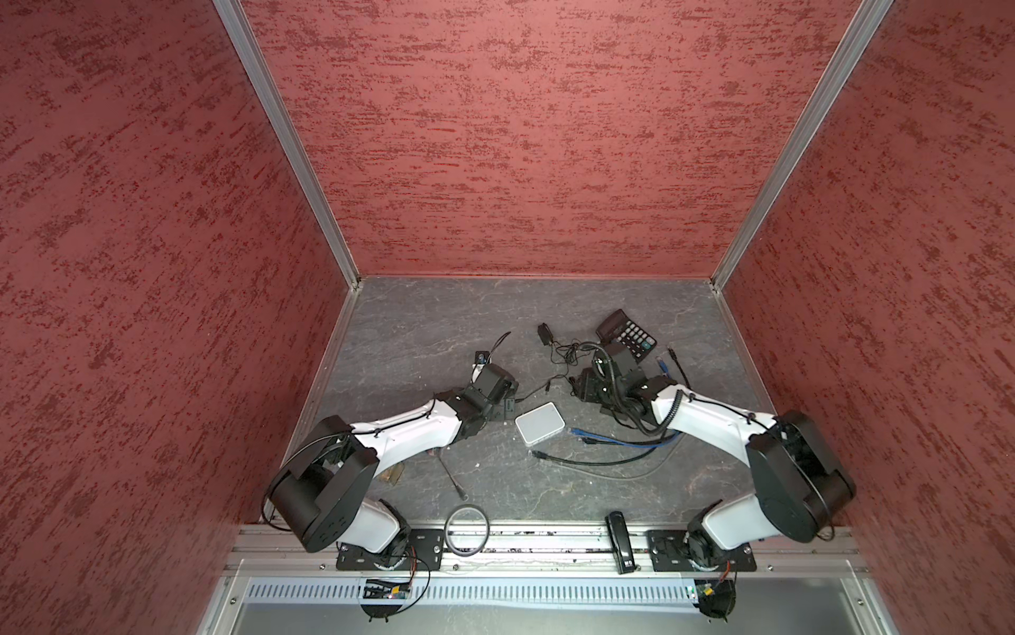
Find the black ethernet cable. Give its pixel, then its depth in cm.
(651, 451), 89.0 cm
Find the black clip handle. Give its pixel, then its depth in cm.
(616, 525), 74.9 cm
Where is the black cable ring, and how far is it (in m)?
(485, 517), 0.783 m
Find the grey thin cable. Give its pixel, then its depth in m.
(664, 463), 0.868 m
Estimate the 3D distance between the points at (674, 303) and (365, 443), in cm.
100.7
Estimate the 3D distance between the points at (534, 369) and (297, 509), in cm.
66.2
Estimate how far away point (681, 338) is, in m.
1.10
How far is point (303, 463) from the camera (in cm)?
45.5
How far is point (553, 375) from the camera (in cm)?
101.5
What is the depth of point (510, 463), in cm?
87.0
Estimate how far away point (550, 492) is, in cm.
82.9
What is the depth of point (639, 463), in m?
0.87
